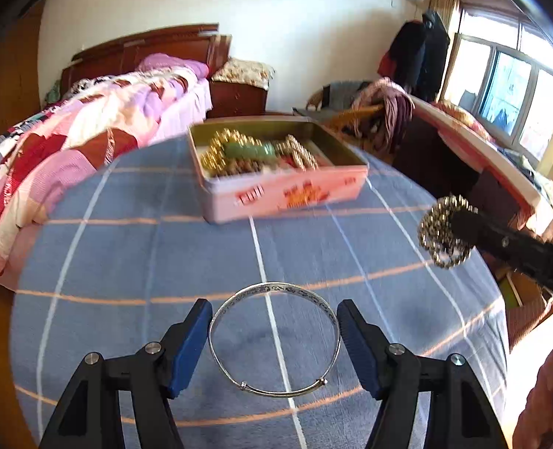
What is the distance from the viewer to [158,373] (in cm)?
5.7

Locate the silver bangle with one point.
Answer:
(275, 337)

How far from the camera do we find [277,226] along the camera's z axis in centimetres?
22.3

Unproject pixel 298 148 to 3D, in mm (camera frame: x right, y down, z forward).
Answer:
(29, -103, 293)

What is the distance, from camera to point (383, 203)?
28.6 centimetres

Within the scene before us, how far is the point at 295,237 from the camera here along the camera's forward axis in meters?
0.22

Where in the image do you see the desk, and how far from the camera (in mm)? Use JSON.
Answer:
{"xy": [131, 255], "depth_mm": 166}

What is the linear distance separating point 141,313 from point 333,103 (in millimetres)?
1575

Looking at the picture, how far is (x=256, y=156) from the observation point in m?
0.26

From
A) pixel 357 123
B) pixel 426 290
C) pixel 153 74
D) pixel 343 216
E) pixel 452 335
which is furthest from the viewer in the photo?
pixel 153 74

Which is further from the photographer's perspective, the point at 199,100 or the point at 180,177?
the point at 199,100

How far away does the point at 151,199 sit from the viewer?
0.726 feet

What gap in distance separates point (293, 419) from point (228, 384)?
4.7 centimetres

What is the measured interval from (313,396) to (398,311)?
10.6cm

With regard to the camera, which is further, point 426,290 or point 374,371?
point 426,290

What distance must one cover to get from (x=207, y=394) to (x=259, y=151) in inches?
9.81

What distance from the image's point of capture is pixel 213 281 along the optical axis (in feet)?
0.55

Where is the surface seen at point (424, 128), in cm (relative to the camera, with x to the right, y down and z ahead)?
(98.4, -66.5, 118.6)

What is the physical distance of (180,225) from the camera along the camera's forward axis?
0.20 meters
